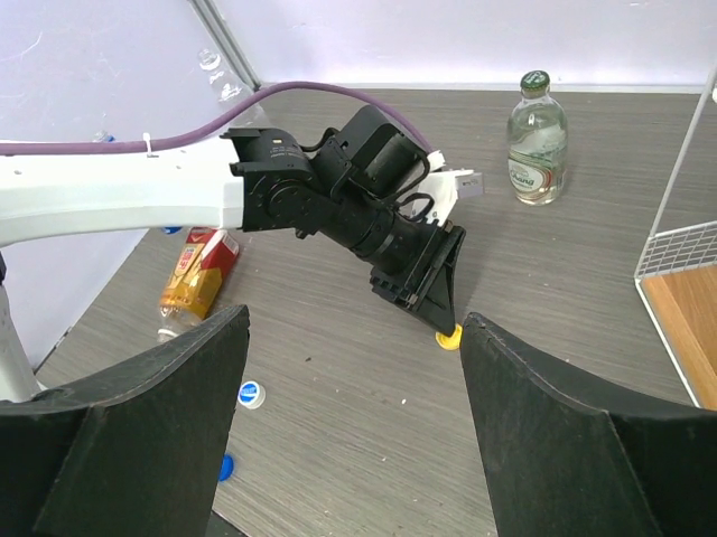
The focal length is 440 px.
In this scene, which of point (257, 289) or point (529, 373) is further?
point (257, 289)

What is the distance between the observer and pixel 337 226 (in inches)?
14.62

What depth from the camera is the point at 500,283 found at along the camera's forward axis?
51.2cm

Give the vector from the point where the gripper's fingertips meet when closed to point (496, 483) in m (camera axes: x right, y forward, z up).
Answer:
(0.037, -0.040, -0.036)

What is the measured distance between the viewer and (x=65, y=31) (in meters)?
0.685

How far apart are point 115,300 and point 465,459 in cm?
60.7

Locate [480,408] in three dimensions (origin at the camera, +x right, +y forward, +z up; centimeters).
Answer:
(3.4, 12.5, -4.0)

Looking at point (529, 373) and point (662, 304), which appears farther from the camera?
point (662, 304)

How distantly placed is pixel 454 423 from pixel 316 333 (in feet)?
0.668

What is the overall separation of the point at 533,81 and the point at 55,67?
71.2 centimetres

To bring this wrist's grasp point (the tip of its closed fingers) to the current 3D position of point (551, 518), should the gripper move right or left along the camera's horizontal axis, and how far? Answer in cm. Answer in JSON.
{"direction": "right", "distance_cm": 3.8}

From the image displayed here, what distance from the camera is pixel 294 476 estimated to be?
1.539 feet

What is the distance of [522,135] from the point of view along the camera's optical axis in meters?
0.477

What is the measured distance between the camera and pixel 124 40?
76.0cm

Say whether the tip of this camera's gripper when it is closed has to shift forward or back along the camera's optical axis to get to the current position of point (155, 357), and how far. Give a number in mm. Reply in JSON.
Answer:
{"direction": "back", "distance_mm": 51}

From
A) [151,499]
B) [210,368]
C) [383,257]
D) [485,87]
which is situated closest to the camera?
[151,499]

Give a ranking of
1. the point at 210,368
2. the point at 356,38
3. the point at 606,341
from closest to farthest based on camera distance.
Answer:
the point at 210,368
the point at 606,341
the point at 356,38

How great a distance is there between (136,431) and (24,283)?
821 millimetres

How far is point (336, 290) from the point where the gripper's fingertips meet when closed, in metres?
0.437

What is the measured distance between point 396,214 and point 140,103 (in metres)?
0.649

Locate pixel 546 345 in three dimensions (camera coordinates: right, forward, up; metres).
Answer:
(0.194, 0.456, -0.081)

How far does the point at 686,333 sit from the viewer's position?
0.405 meters

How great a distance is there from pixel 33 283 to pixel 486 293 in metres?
0.728

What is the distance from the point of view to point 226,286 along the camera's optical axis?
2.155 ft

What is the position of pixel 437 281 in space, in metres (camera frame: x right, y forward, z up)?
(0.079, 0.451, -0.014)

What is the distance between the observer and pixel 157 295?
0.698 metres

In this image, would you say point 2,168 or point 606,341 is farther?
point 606,341
